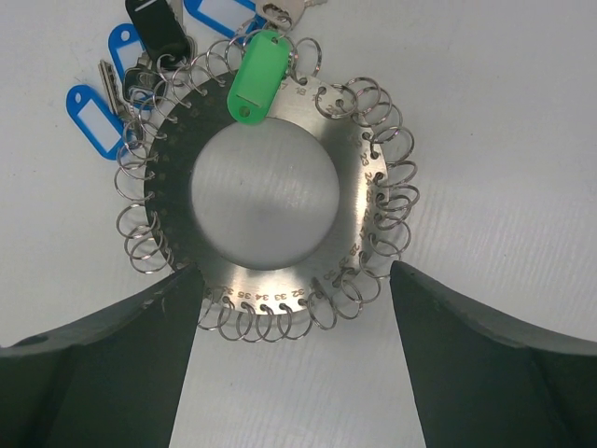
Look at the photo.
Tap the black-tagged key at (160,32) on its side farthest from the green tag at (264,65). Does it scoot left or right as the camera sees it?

Right

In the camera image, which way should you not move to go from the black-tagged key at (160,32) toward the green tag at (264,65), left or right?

Left

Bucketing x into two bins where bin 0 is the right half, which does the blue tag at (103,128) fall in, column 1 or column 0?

Column 1

